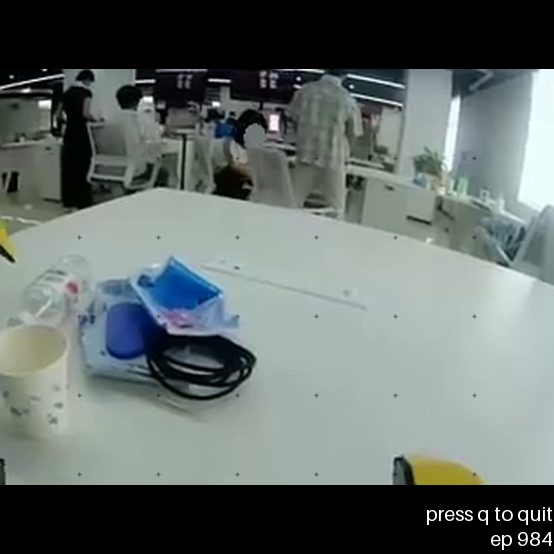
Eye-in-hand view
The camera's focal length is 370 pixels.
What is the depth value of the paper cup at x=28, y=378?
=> 0.7ft
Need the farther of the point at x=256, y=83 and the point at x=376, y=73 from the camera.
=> The point at x=376, y=73
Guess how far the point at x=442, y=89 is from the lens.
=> 15.6ft
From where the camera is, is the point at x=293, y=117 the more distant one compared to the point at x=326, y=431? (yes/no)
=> Yes
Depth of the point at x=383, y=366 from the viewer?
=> 1.4ft
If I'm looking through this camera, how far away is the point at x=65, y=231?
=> 2.4ft
